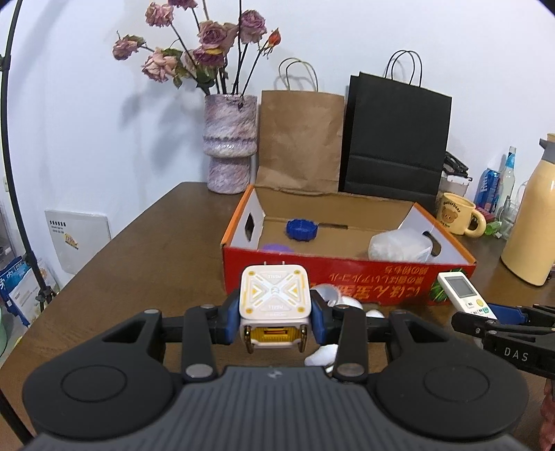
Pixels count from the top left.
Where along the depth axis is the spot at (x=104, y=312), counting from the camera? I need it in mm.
245 mm.
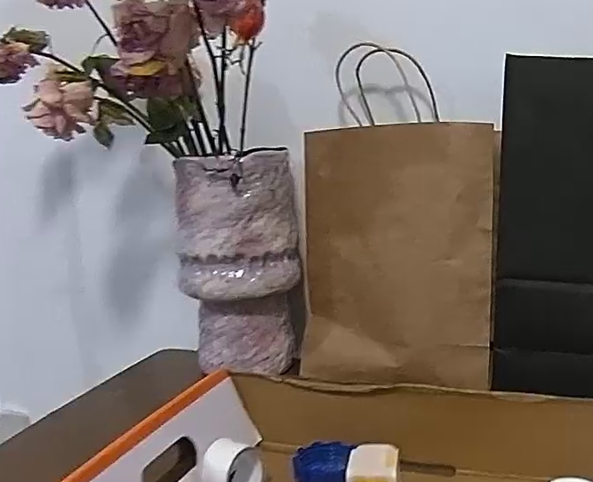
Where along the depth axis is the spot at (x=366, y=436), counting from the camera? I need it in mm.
491 mm.
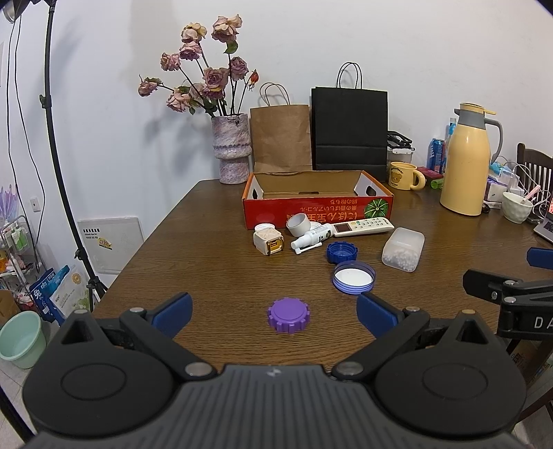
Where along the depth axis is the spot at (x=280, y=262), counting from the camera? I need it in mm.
439 mm.
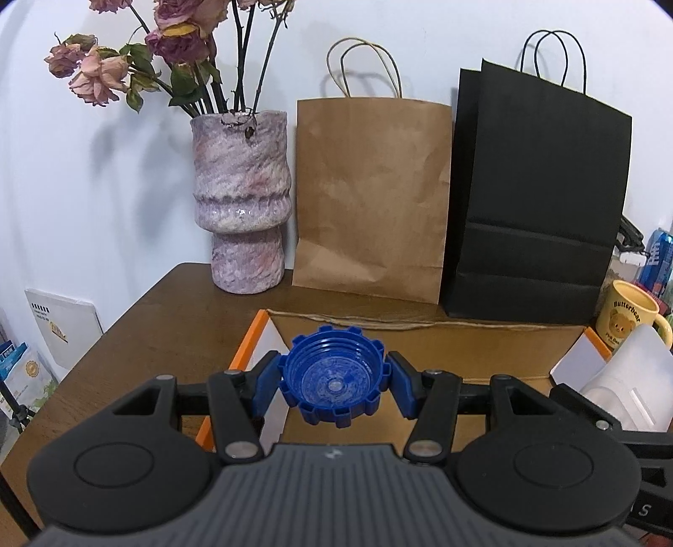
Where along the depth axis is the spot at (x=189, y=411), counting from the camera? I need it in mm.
92 mm.
